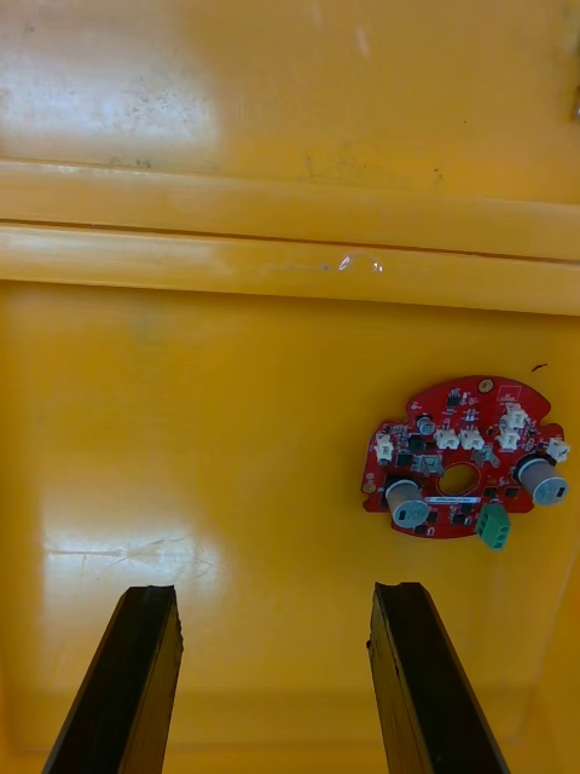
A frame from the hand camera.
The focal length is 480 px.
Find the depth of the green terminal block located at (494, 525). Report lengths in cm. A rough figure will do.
It's about 22 cm away.
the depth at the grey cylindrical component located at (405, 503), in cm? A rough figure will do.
20 cm or so.
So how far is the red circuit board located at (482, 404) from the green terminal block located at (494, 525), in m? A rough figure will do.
Approximately 0.06 m.
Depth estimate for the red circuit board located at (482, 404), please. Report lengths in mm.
It's roughly 205 mm from the lens.
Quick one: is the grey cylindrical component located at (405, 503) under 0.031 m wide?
yes
